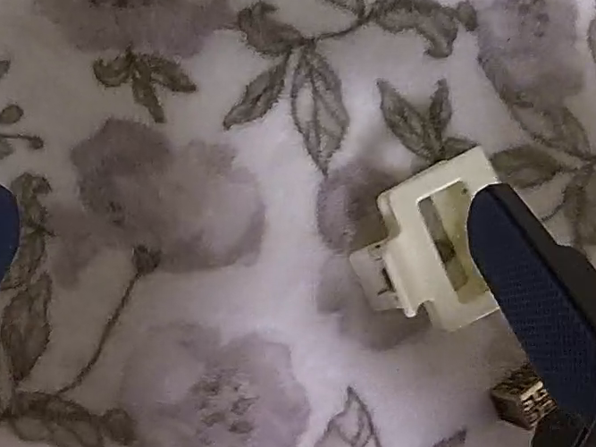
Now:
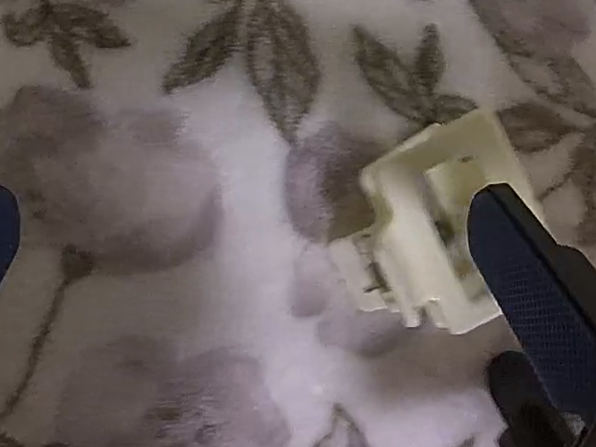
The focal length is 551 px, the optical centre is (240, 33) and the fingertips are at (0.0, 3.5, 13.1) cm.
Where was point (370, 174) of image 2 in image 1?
[386, 199]
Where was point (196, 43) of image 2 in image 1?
[251, 90]
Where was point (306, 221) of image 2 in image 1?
[333, 235]
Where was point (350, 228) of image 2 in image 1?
[367, 241]
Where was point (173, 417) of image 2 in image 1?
[215, 390]
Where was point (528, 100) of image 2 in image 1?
[524, 144]
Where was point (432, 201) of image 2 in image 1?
[437, 223]
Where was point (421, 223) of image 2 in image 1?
[425, 239]
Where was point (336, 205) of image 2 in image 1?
[357, 223]
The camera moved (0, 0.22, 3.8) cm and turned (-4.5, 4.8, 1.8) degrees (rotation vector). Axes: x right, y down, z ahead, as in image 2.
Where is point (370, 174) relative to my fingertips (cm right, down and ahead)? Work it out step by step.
Same point in image 1: (386, 199)
Lens distortion: too large to triangulate
Depth ≈ 13.2 cm
Right of the camera ≈ 3.3 cm
Down from the camera ≈ 3.5 cm
From the fingertips = (right, down, depth) − fingertips = (3.3, 3.5, 13.2) − (0.0, 3.5, 13.1) = (3.3, 0.0, 0.1) cm
Between the fingers? maybe
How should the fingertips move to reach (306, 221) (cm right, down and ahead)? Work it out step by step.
Same point in image 1: (333, 235)
Lens distortion: too large to triangulate
Depth ≈ 13.8 cm
Right of the camera ≈ 1.8 cm
Down from the camera ≈ 4.9 cm
From the fingertips = (right, down, depth) − fingertips = (1.8, 4.9, 13.8) − (0.0, 3.5, 13.1) = (1.8, 1.4, 0.7) cm
Between the fingers? maybe
